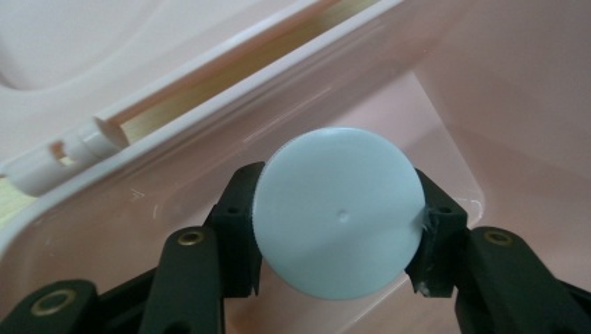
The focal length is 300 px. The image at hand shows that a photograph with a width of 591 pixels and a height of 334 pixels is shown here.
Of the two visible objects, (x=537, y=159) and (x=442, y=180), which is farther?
(x=442, y=180)

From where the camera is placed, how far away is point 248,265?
7.7cm

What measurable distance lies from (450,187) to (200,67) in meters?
0.212

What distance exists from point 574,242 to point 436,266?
0.495 feet

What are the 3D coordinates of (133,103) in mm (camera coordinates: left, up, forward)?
(37, 14, 68)

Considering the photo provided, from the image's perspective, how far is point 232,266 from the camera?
0.254 feet

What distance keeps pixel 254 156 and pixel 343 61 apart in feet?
0.290

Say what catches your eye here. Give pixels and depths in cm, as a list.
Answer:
- pink inner wall (487, 89): 17.9 cm
- pale round disc (339, 212): 7.6 cm

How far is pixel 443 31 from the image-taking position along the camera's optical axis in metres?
0.179

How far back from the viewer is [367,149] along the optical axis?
3.06 inches

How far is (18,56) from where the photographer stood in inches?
3.54

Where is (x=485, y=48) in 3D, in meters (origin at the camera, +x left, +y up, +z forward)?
(-0.105, 0.065, 0.164)

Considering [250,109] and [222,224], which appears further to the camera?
[250,109]

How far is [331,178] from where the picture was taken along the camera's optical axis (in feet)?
0.252

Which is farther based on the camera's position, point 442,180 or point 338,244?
point 442,180

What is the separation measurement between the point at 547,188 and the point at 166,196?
9.07 inches

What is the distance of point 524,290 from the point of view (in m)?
0.054

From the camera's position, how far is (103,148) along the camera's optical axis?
63 mm
